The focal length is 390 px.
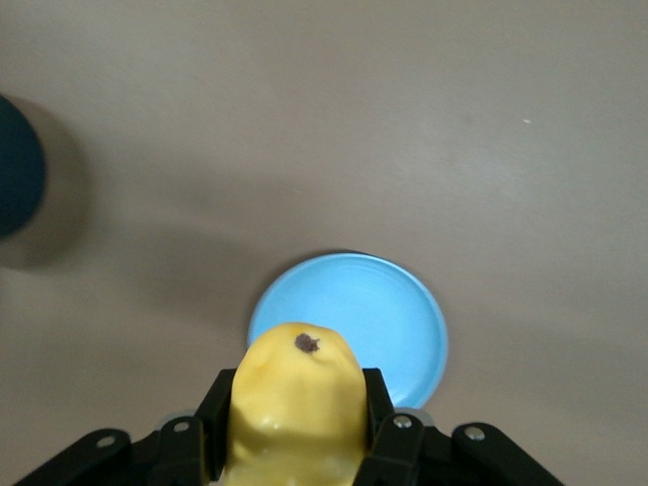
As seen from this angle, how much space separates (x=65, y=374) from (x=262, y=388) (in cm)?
41.6

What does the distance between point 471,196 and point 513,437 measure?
0.28m

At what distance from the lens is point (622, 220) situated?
0.39 m

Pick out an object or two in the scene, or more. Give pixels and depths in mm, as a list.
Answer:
- small oval yellow-orange potato [293,402]: 123 mm

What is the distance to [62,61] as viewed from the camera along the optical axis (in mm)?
369

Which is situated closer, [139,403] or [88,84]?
[88,84]

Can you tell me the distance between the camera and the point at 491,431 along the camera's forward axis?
0.11m

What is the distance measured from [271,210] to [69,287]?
232 millimetres

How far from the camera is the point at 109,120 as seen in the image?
0.38 metres

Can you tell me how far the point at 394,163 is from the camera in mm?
380

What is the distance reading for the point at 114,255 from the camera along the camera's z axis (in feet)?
1.32

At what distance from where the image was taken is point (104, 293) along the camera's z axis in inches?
16.18

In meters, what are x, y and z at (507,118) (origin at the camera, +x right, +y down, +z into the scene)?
(0.172, -0.120, 0.370)

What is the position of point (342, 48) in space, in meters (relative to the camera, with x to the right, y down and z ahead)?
(0.015, -0.182, 0.362)

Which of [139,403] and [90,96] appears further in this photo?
[139,403]

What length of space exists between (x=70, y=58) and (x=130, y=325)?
270 mm

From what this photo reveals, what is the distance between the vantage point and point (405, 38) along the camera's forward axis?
35.9cm
